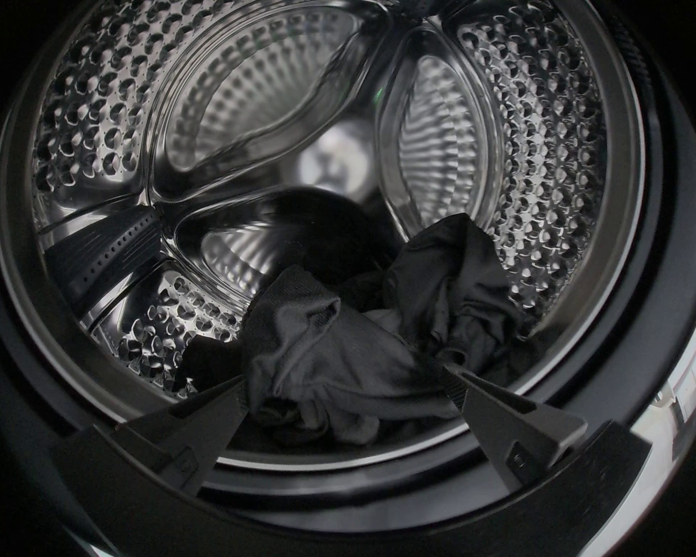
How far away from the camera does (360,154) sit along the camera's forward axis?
178 mm

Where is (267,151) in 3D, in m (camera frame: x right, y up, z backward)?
(-0.082, 0.130, -0.163)

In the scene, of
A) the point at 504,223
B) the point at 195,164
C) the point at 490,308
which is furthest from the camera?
the point at 504,223

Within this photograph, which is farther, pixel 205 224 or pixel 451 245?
pixel 205 224

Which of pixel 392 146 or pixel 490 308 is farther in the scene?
pixel 392 146

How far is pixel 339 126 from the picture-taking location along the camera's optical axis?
0.520 feet

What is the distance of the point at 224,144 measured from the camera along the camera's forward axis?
0.530 feet

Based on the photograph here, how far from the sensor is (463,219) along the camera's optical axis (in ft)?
0.482

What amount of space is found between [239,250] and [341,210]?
0.505 ft

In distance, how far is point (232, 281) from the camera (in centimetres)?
26.0

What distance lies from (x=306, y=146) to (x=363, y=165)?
6.2 centimetres

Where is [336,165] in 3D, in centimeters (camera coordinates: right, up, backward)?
(-1.1, 11.7, -17.8)

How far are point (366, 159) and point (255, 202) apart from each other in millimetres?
132

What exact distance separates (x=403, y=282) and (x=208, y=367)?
20.4cm

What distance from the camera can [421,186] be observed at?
8.92 inches

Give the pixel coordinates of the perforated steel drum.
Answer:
[255,110]

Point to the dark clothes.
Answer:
(340, 349)

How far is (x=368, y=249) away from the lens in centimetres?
24.4

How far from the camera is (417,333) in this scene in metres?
0.130
